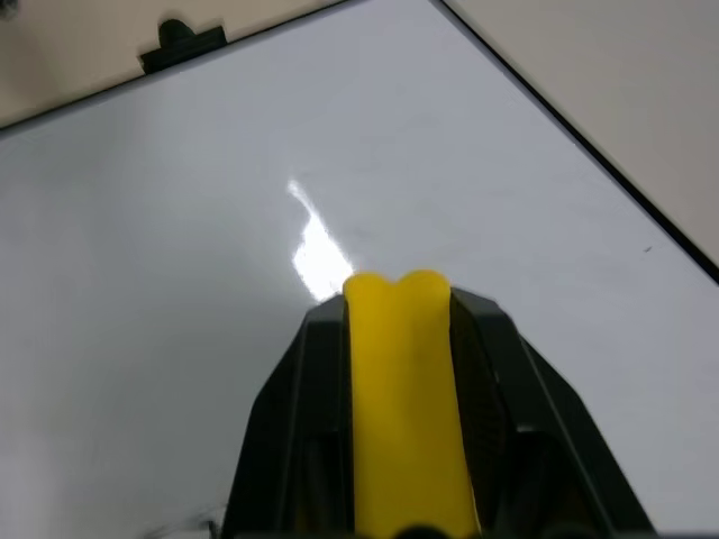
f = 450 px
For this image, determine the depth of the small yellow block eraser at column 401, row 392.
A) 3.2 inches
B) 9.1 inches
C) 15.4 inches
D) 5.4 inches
A)
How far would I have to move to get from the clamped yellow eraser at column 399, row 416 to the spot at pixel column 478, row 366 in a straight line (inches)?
0.7 inches.
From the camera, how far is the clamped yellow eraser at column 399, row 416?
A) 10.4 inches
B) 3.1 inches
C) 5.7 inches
B)
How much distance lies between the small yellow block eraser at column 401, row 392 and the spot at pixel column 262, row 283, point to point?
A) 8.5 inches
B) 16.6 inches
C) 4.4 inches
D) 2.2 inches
D)
